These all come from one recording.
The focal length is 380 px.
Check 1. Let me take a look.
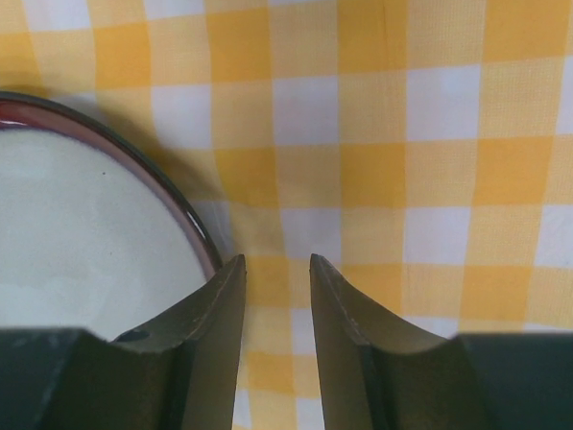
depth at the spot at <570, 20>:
122 mm
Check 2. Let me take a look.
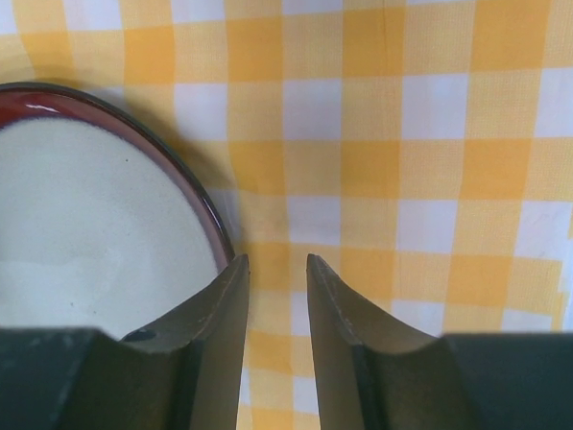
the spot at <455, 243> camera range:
169 mm
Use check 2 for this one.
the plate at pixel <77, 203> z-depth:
201 mm
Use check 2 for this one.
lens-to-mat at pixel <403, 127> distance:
159 mm
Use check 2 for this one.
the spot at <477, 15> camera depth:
142 mm
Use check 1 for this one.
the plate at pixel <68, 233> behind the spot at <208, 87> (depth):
32 mm
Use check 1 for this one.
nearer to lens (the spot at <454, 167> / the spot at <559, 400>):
the spot at <559, 400>
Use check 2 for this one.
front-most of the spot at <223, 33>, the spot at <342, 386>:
the spot at <342, 386>
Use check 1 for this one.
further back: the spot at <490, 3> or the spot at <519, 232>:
the spot at <519, 232>
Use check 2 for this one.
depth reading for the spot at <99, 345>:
33 mm
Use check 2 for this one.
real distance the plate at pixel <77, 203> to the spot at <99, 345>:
195 mm
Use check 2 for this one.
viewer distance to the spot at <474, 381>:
30 mm
